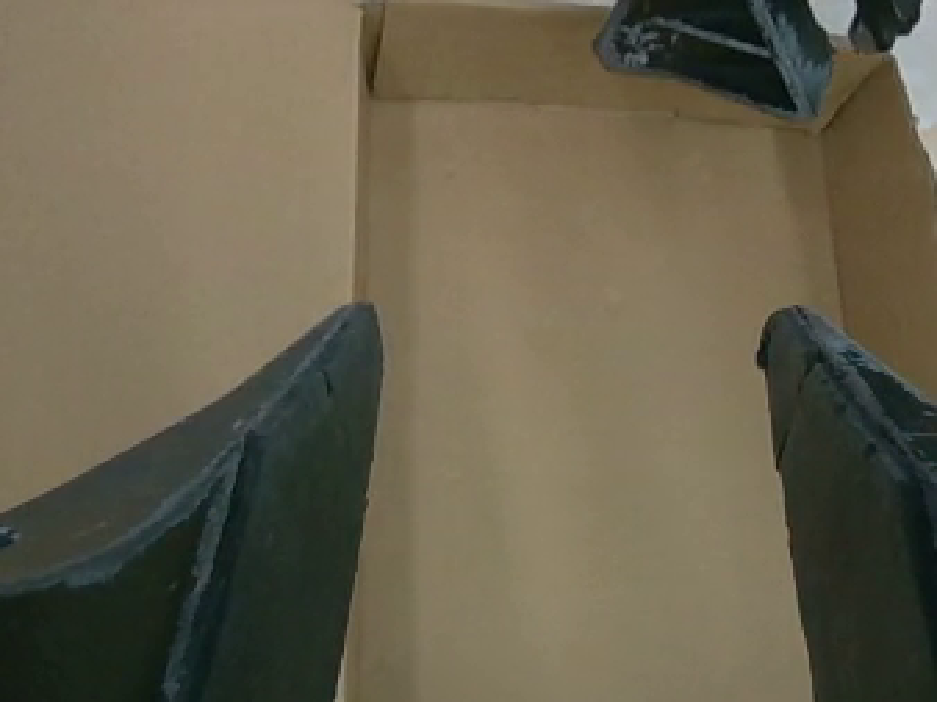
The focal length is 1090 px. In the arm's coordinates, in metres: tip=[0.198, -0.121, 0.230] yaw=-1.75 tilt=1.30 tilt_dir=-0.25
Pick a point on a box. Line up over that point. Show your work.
Box: pixel (87, 137)
Spot straight below the gripper: (424, 532)
Error right in the image ≈ -0.109 m
Error up in the image ≈ 0.099 m
Image right, in the arm's axes = (cos(yaw), sin(yaw)) = (cos(-1.75), sin(-1.75)) = (-0.178, -0.984)
Image up, in the arm's axes = (-sin(yaw), cos(yaw)) = (0.984, -0.178)
Move = error right · image right + error up · image up = -0.109 · (-0.178, -0.984) + 0.099 · (0.984, -0.178) = (0.117, 0.090) m
Target = tip + move = (0.198, -0.121) + (0.117, 0.090) = (0.315, -0.031) m
Length of the move = √(0.117² + 0.090²) = 0.148 m
Already lined up (within 0.02 m)? 0.148 ≥ 0.02, so no
